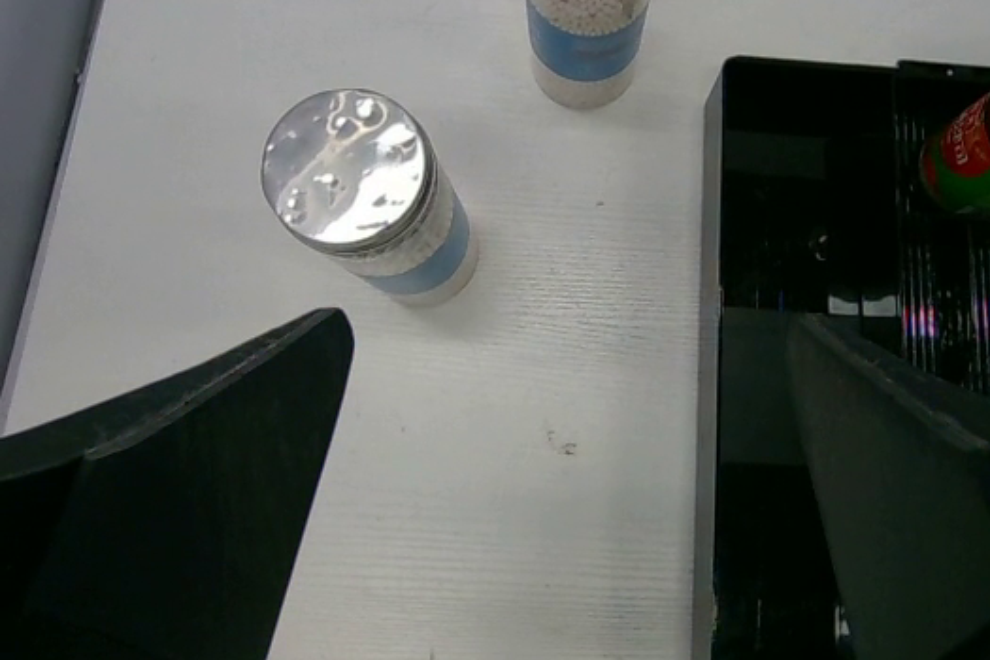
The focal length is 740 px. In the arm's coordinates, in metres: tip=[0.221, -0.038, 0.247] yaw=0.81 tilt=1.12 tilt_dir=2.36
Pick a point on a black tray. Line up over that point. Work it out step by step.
Black tray: at (715, 342)
Spot straight below the gripper: (565, 383)
Error right in the picture: about 0.069 m
Error up in the picture: about 0.017 m
Picture right, in the arm's axes = (cos(yaw), sin(yaw)) = (cos(0.81), sin(0.81)) = (0.689, 0.724)
Picture up, in the arm's axes = (-sin(yaw), cos(yaw)) = (-0.724, 0.689)
Move = error right * picture right + error up * picture up = 0.069 * (0.689, 0.724) + 0.017 * (-0.724, 0.689) = (0.035, 0.062) m
Target = tip + move = (0.221, -0.038) + (0.035, 0.062) = (0.256, 0.024) m
Distance to move = sqrt(0.035^2 + 0.062^2) = 0.071 m
Lined up before the move (within 0.02 m)? 0.071 >= 0.02, so no
